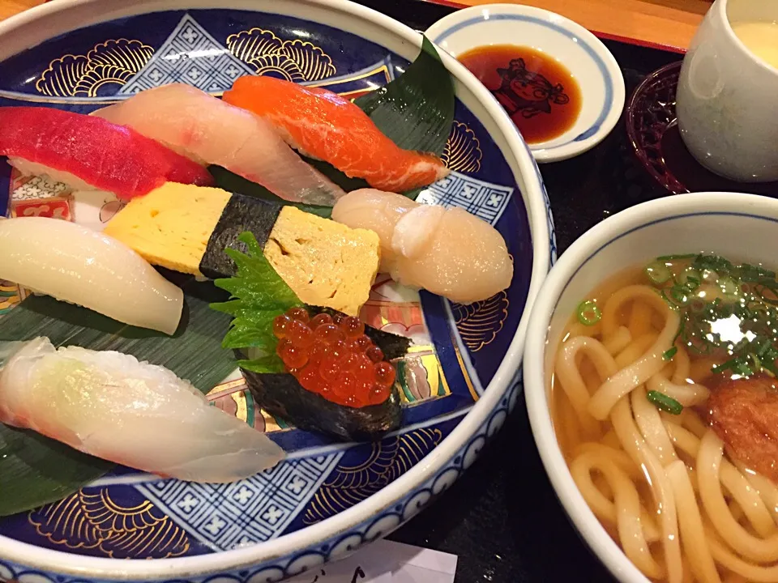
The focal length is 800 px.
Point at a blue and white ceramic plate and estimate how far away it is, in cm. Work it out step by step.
Position in the image: (555, 46)
Edges: (464, 9), (618, 117)
Size in the image = √((618 - 464)² + (117 - 9)²) = 188 px
Real size ≈ 8.2 cm
Distance from the camera = focal length · real size / size in the image = 800 · 8.2 / 188 = 34.9 cm
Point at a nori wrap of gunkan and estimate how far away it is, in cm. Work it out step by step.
Position in the image: (343, 384)
Edges: (255, 397), (393, 371)
Size in the image = √((393 - 255)² + (397 - 371)²) = 140 px
Real size ≈ 4.0 cm
Distance from the camera = focal length · real size / size in the image = 800 · 4.0 / 140 = 22.9 cm
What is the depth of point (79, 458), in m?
0.236
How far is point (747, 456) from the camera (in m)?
0.207
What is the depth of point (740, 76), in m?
0.255
